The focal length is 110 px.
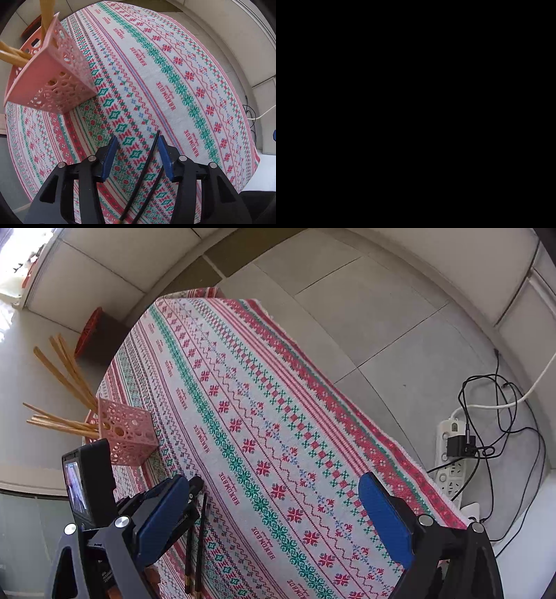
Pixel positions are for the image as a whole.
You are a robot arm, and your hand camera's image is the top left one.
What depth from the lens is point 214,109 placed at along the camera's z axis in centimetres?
12.7

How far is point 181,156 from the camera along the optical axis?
0.256 feet

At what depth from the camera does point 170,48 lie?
14.4 centimetres

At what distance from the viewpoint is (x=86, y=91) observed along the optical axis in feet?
0.367

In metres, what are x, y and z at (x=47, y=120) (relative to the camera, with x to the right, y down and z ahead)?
(-0.154, 0.013, 0.132)

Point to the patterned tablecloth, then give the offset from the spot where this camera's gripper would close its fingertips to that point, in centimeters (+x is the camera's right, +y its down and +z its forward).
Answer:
(172, 72), offset (4.9, -9.1, 0.7)

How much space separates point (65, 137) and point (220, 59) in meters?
0.760

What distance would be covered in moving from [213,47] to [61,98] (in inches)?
30.40

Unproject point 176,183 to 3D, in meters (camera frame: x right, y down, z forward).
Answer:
(0.052, 0.096, 0.114)

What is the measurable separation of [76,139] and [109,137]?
52 mm

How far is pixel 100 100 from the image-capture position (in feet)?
0.439

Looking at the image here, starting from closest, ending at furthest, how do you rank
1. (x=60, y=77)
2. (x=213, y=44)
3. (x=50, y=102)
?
(x=60, y=77) → (x=50, y=102) → (x=213, y=44)

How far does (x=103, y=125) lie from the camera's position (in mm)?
129

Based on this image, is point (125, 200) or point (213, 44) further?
point (213, 44)

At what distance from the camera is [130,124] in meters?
0.128

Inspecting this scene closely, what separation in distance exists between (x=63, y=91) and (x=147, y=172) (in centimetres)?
13.3

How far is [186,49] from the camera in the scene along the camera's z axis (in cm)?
14.4

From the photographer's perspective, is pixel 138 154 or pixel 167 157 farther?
pixel 138 154

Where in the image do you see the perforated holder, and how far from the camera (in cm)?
[51,82], 6.6 cm
